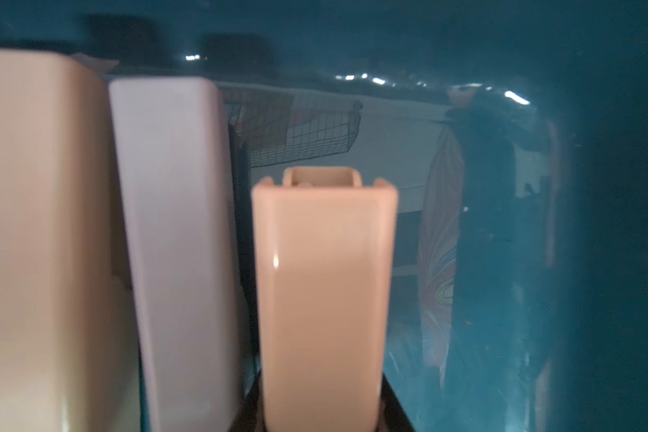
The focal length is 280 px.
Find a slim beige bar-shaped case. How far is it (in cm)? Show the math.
Position in the image: (325, 390)
Edges: (259, 317), (386, 317)
Size in pixels = 386 - 259 = 127 px
Physical size ≈ 2.7 cm
Distance from the camera = focal length * physical size / size in pixels = 280 * 2.7 / 127 = 6.0 cm
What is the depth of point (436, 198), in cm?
11.5
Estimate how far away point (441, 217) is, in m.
0.116
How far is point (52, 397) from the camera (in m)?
0.072
